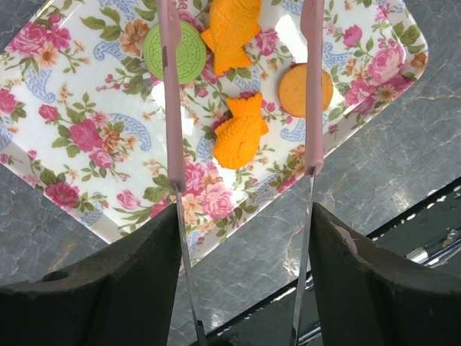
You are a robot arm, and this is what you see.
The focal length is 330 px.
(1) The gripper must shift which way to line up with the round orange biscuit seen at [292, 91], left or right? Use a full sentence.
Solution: The side of the gripper that the round orange biscuit seen at [292, 91] is on is the right.
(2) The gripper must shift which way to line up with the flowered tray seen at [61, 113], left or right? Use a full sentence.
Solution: The side of the gripper that the flowered tray seen at [61, 113] is on is the left.
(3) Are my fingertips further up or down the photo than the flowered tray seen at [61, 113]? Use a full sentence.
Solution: In the photo, the fingertips appear further down.
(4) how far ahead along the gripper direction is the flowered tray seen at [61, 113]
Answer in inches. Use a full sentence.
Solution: Ignoring sideways offset, the flowered tray seen at [61, 113] is ahead of the fingertips along the gripper's pointing direction by 4 inches.
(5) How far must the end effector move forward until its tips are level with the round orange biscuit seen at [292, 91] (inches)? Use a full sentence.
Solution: Depth-wise, along the approach, the round orange biscuit seen at [292, 91] lies in front of the fingers by 5 inches.
